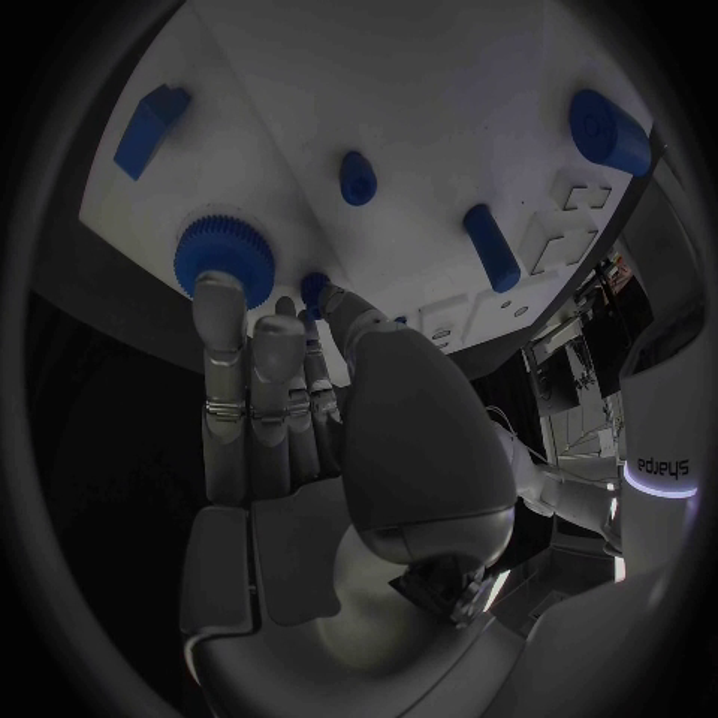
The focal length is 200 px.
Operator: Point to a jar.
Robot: jar not visible
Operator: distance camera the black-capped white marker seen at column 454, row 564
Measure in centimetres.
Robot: not in this picture
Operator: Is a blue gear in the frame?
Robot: yes
